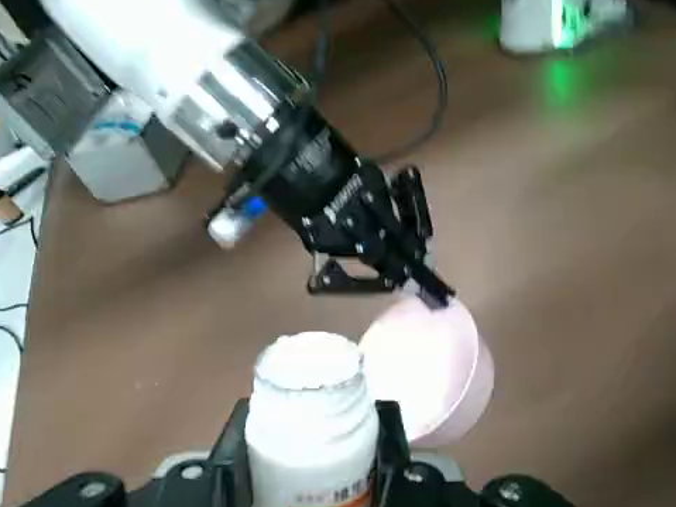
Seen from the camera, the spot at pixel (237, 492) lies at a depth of 12.0 centimeters.
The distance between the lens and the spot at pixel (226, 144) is 38.3 centimeters.
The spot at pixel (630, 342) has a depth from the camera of 51.3 centimeters.
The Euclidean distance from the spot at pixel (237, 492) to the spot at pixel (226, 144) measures 29.8 centimeters.
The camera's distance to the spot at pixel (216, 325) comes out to 71.4 centimeters.
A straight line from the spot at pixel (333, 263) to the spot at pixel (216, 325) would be 29.9 centimeters long.
